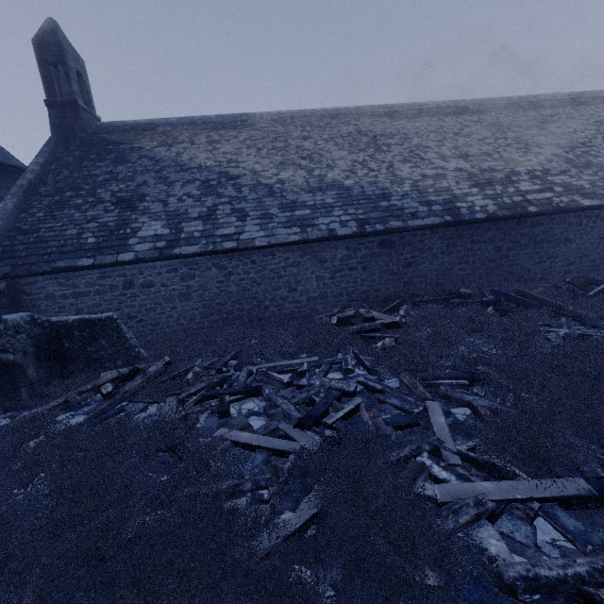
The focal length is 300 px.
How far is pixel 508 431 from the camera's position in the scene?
12.0 feet

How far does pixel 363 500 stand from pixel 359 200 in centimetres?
966

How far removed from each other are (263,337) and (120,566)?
6.02 metres

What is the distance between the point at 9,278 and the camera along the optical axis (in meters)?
8.79

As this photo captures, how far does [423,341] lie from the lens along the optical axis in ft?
23.3

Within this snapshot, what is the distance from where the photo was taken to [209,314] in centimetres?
980

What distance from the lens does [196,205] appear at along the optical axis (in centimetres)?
1051

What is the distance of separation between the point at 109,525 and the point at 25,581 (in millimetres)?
650

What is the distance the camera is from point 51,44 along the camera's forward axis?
41.0 ft

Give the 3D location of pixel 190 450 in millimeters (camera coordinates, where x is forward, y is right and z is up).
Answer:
(4066, -1506, -2001)

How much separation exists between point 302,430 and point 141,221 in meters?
8.99

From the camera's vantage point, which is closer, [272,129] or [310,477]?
[310,477]

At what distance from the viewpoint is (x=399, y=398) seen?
4.91 metres

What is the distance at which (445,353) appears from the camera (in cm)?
612

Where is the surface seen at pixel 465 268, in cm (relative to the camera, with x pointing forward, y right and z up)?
(1078, 585, 120)

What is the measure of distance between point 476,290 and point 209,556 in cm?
956

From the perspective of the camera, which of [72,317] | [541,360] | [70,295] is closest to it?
[541,360]

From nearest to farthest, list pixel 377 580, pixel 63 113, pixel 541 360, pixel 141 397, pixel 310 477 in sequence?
1. pixel 377 580
2. pixel 310 477
3. pixel 541 360
4. pixel 141 397
5. pixel 63 113

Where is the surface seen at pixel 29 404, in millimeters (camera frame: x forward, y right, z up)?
(6004, -5413, -2036)

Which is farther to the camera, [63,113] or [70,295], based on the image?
[63,113]

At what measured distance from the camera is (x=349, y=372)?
617cm

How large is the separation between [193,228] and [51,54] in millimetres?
10840

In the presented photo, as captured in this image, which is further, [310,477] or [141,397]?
[141,397]
